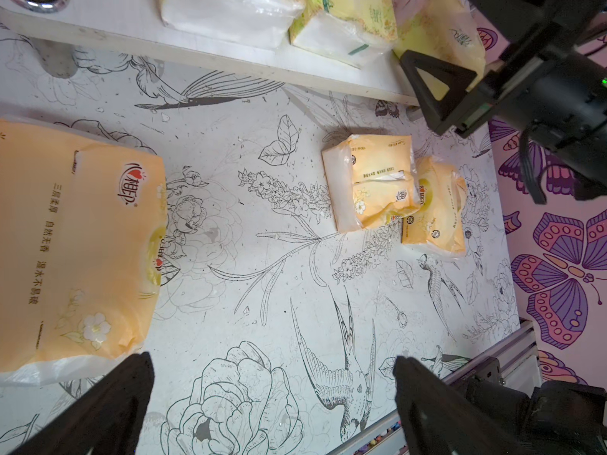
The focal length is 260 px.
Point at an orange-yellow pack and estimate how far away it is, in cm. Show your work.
Position in the image: (433, 227)
Edge pixels: (430, 252), (451, 164)
Size in the image = sqrt((451 - 430)**2 + (252 - 164)**2) = 90 px
True size ~ 13.0 cm
Distance from the camera = focal length * true size / size in the image = 260 * 13.0 / 90 = 37.6 cm
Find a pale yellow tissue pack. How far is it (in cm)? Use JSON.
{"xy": [38, 282], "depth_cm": 13.9}
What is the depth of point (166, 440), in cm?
19.9
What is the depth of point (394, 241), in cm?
36.5
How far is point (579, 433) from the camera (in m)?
0.270
